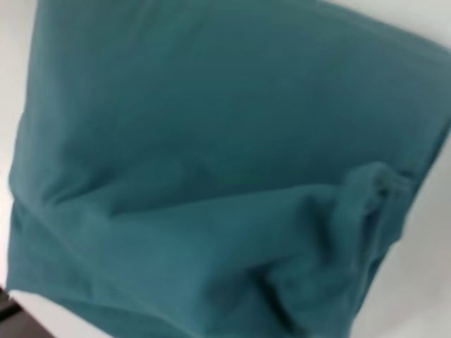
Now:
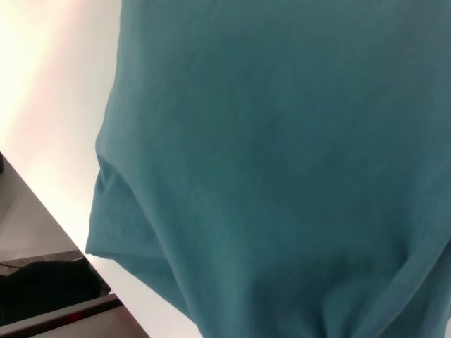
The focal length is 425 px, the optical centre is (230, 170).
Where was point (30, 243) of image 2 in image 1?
out of view
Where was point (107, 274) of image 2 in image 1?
[30, 310]
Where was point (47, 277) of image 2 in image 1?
out of view
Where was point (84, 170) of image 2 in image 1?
out of view
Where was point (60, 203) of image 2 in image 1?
out of view
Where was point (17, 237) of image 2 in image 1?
out of view
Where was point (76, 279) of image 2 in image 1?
out of view
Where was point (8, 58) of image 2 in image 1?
out of view
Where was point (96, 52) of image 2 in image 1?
out of view
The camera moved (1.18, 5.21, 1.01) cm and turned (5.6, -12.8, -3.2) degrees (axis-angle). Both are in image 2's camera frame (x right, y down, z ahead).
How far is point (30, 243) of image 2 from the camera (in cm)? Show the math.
In image 1: out of view, so can't triangulate
Depth by eye: about 78.2 cm
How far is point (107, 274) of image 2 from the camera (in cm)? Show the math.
In image 1: (30, 310)
Lens distortion: small
With the camera's turn undone = (30, 310) rotated by (-5.6, 12.8, 3.2) degrees = (124, 336)
Disparity in y = 336 - 274 = 62 px
Pixels from centre = 336 - 170 = 166 px
Depth = (focal length * move down - pixels from centre * move ahead) / disparity = (425 * 5.21 - 166 * 1.01) / 62 = (2214.25 - 167.66) / 62 = 2046.59 / 62 = 33.0 cm
